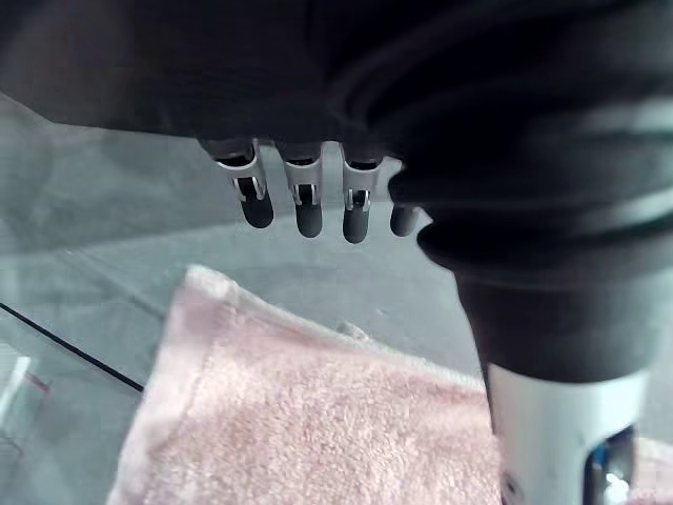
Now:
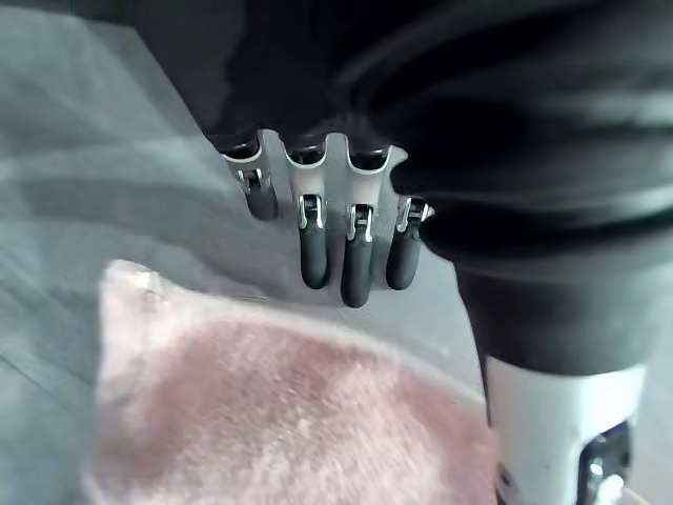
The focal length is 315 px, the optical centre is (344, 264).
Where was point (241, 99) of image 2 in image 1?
on the gripper
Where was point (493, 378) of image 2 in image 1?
on the gripper
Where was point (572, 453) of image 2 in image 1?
on the gripper
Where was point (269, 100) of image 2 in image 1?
on the gripper
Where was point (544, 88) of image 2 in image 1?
on the gripper
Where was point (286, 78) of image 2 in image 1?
on the gripper
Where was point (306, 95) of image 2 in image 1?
on the gripper
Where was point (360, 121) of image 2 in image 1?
on the gripper
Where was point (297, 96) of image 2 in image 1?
on the gripper
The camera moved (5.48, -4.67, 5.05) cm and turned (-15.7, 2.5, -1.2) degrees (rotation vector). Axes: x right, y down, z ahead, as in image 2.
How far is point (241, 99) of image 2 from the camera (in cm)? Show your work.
Match in image 1: it moves with the camera, so can't triangulate
Depth by eye ≈ 7.8 cm
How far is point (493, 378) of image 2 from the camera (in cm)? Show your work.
Match in image 1: it moves with the camera, so can't triangulate
Depth by eye ≈ 6.2 cm
